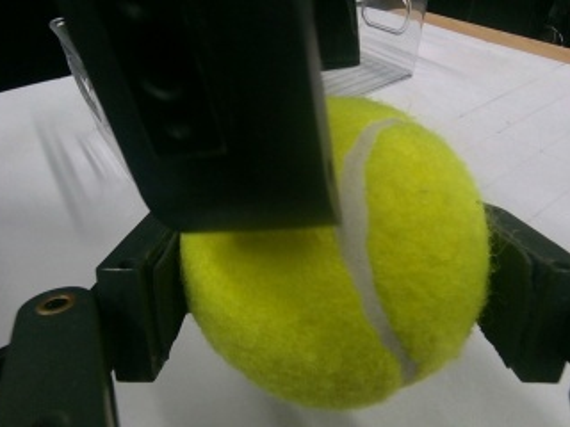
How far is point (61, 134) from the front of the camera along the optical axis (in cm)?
27.7

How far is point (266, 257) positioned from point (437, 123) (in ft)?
0.801

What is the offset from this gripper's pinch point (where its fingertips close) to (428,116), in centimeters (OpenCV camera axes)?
(9.2, -7.9, 16.5)

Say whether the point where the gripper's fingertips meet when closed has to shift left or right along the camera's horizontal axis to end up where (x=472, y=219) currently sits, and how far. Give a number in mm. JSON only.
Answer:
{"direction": "right", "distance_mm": 21}

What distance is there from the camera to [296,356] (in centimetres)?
6.2

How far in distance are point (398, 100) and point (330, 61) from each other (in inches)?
7.16

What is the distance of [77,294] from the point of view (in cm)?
6.8

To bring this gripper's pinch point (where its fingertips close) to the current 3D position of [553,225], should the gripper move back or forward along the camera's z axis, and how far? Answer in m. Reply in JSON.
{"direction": "forward", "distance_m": 0.080}

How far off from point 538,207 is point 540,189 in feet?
0.054

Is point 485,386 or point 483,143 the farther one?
point 483,143

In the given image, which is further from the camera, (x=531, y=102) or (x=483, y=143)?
(x=531, y=102)

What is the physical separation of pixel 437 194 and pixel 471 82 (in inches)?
11.87

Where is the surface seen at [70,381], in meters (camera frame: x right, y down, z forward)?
(-0.028, 0.022, 0.050)

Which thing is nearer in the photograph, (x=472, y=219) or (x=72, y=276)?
(x=472, y=219)

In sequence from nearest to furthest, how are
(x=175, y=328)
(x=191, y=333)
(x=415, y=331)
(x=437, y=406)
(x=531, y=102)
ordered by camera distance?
(x=415, y=331)
(x=175, y=328)
(x=437, y=406)
(x=191, y=333)
(x=531, y=102)

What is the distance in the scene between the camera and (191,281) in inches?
2.96

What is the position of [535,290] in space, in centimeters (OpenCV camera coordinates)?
(4.6, 1.4, 7.0)

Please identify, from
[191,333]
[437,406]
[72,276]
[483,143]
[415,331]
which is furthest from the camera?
[483,143]

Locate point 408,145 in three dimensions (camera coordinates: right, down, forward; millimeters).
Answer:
(21, -12, 64)

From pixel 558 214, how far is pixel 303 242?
0.641 ft

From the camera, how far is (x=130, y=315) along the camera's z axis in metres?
0.070

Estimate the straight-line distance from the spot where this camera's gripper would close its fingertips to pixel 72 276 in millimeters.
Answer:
132

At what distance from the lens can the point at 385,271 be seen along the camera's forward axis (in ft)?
0.197

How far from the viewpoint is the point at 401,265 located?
2.36 inches

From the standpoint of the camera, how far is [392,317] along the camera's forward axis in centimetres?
6.1

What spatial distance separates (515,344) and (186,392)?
0.111 m

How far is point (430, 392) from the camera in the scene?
135 mm
